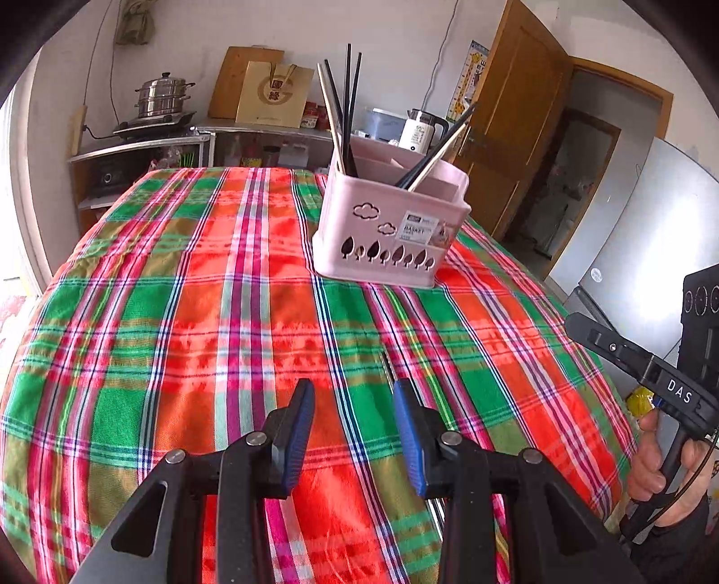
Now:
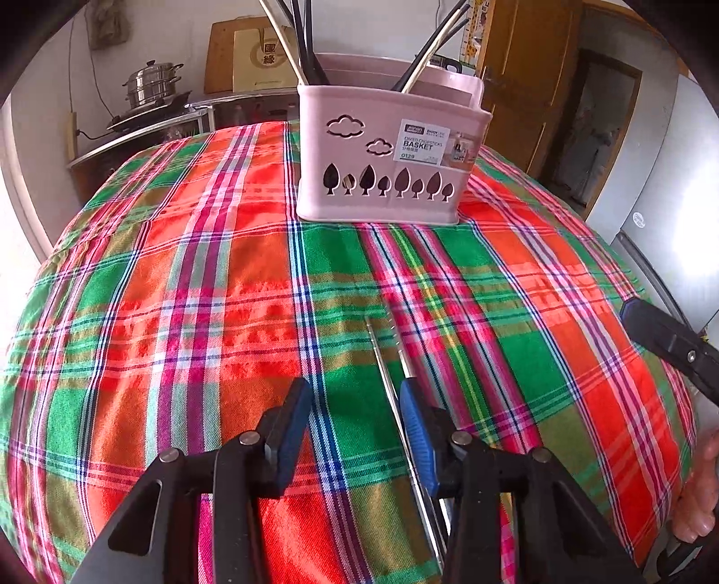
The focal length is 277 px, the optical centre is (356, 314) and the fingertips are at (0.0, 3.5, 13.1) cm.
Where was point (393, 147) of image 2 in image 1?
[396, 230]
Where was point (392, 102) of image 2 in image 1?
[402, 197]
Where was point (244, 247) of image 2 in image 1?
[280, 293]
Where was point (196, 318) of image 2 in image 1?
[250, 343]
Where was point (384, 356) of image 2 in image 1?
[386, 379]
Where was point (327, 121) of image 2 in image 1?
[354, 205]
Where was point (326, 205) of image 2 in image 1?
[340, 266]
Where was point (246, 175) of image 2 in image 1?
[269, 226]
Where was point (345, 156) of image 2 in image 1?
[361, 232]
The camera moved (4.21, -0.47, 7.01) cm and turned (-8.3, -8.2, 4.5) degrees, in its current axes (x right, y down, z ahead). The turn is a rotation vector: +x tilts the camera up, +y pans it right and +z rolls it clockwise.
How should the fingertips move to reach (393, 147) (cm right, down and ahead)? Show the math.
In image 1: (396, 230)
Lens distortion: too large to triangulate
Depth ≈ 17.3 cm
Right of the camera ≈ 2.7 cm
Down from the camera ≈ -12.1 cm
Offset = (right, down, depth) − fingertips = (2.7, -12.1, 17.3) − (0.0, 3.5, 13.1) = (2.7, -15.6, 4.2) cm
Between the fingers? no
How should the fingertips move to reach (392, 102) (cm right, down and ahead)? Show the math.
In image 1: (402, 197)
Lens distortion: too large to triangulate
Depth ≈ 14.3 cm
Right of the camera ≈ 2.4 cm
Down from the camera ≈ -14.1 cm
Offset = (right, down, depth) − fingertips = (2.4, -14.1, 14.3) − (0.0, 3.5, 13.1) = (2.4, -17.6, 1.2) cm
Between the fingers? no
